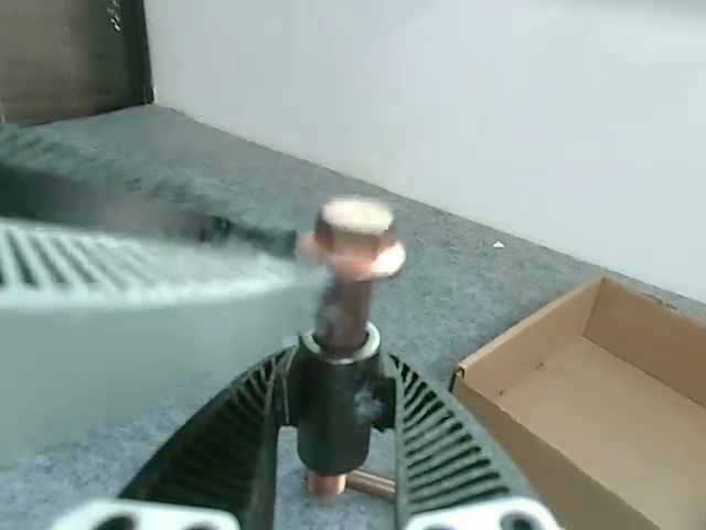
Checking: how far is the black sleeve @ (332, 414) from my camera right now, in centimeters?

It's roughly 11.0 cm from the lens.

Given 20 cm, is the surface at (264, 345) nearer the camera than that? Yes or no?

yes

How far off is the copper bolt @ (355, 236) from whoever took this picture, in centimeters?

8.9 cm.

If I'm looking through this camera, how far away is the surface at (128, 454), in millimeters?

Depth: 241 mm.

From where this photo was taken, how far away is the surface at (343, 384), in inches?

Around 4.2 in.

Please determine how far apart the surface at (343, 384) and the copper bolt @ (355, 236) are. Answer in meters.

Roughly 0.035 m in a straight line.

